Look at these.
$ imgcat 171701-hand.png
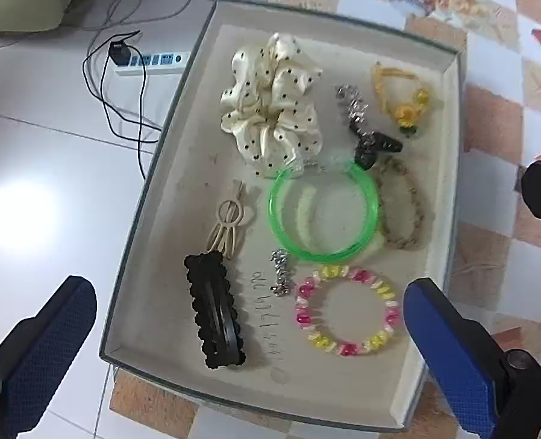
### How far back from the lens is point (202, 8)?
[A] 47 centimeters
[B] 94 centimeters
B

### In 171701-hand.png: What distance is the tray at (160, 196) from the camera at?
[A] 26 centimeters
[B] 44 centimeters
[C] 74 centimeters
A

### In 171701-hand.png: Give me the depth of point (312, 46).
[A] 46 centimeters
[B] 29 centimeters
B

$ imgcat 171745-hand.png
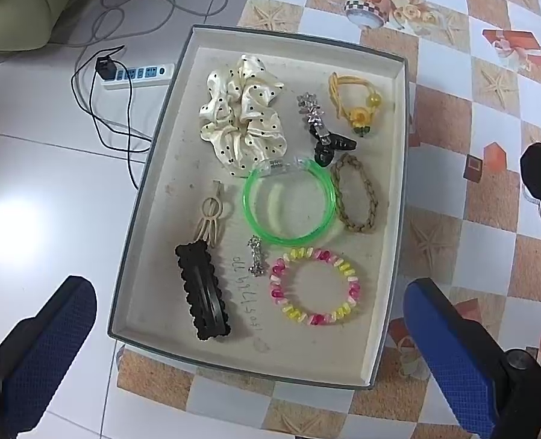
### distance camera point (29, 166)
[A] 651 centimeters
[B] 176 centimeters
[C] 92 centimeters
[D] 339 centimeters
C

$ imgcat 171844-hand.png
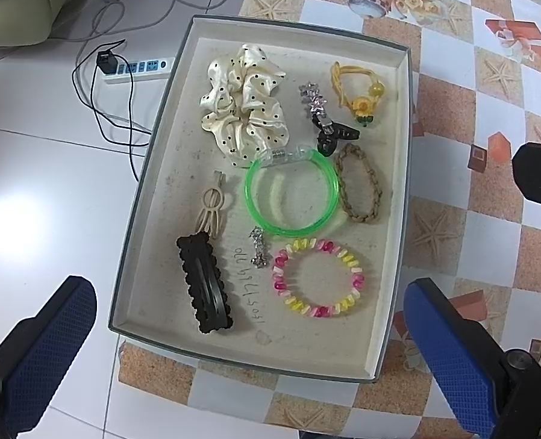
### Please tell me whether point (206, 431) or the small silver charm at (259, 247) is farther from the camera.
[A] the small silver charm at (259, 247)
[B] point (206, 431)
B

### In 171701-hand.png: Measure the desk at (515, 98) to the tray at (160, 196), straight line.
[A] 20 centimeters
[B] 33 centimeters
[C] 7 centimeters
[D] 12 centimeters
B

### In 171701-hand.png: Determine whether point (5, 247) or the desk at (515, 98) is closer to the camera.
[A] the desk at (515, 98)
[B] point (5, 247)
A

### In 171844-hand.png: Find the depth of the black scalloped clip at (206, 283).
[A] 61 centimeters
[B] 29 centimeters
B

